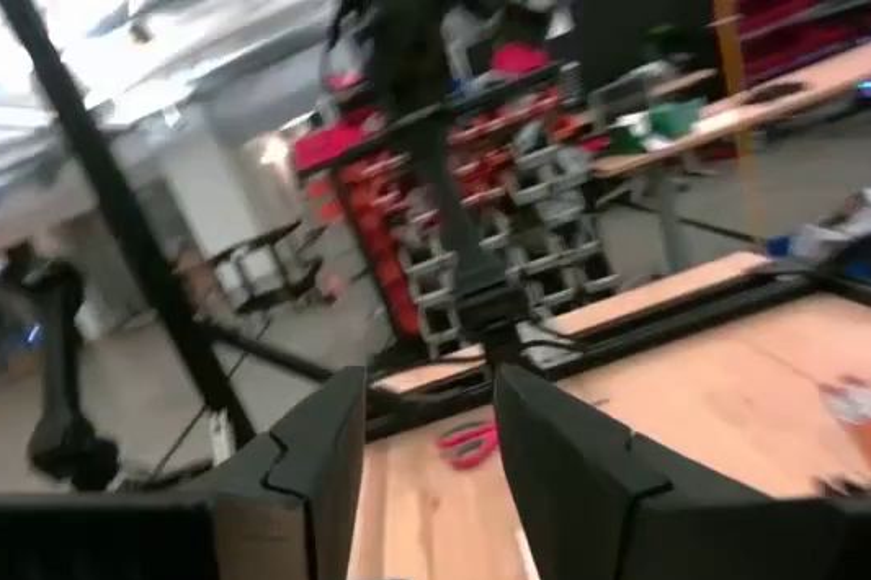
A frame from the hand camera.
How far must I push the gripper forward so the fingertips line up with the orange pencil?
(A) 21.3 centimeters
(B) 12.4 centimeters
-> B
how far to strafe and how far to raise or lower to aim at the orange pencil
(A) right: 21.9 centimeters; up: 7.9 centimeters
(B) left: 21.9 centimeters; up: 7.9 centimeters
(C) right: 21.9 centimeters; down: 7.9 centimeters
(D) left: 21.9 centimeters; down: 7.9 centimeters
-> C
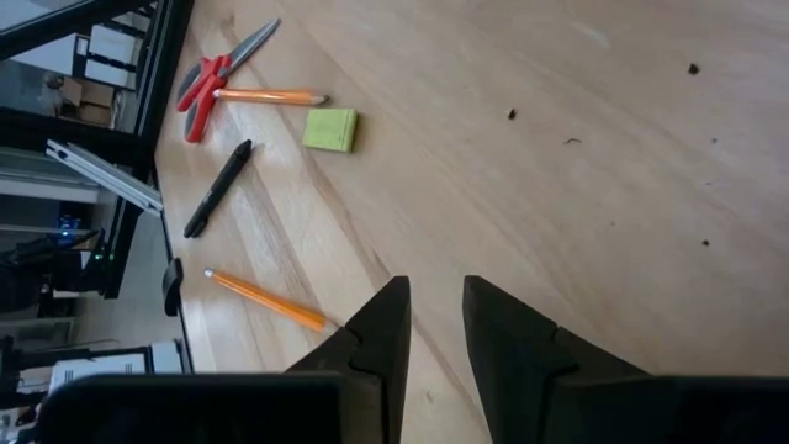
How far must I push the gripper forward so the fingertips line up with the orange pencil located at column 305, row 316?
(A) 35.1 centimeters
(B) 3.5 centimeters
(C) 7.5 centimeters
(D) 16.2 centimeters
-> C
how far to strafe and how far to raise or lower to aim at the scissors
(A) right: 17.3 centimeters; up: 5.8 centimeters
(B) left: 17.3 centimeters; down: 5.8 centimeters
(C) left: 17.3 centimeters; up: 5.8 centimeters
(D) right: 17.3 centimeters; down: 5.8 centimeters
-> C
